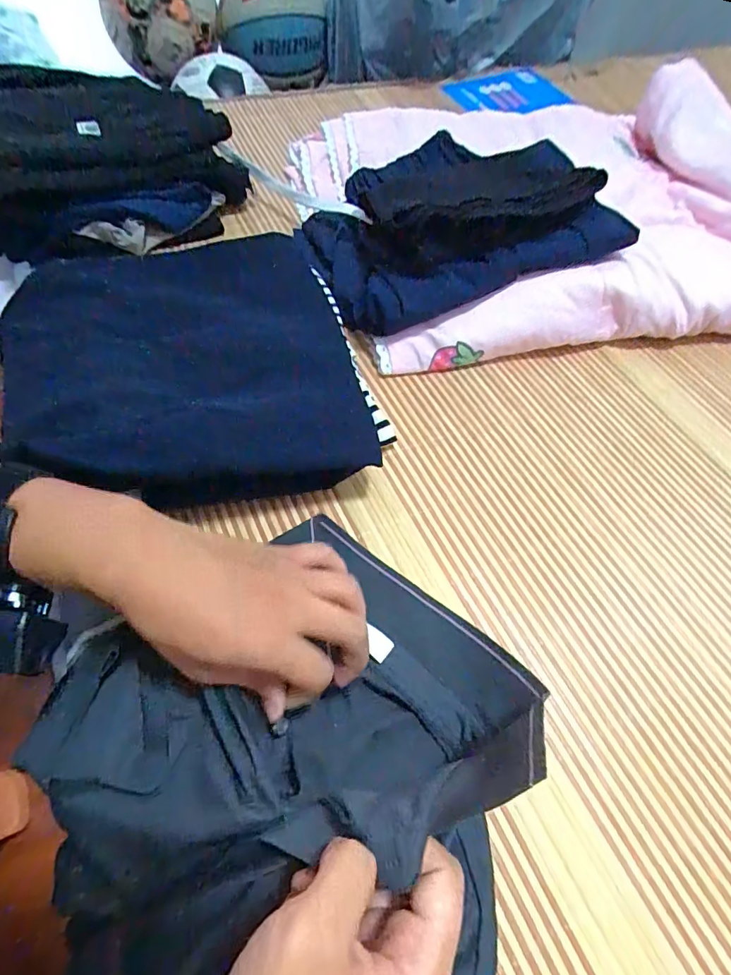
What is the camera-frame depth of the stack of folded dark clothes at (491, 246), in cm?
45.6
